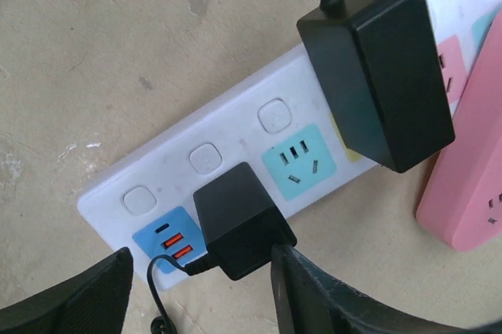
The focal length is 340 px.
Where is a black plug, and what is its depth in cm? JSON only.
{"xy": [243, 224], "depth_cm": 14.2}
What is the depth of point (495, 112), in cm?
16.7
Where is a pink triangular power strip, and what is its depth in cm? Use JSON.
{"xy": [492, 184], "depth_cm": 18.0}
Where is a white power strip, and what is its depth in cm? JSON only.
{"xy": [265, 126], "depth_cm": 17.8}
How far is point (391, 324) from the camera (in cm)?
6.7
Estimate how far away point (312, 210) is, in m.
0.230
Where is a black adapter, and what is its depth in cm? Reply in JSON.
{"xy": [367, 37], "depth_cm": 12.3}
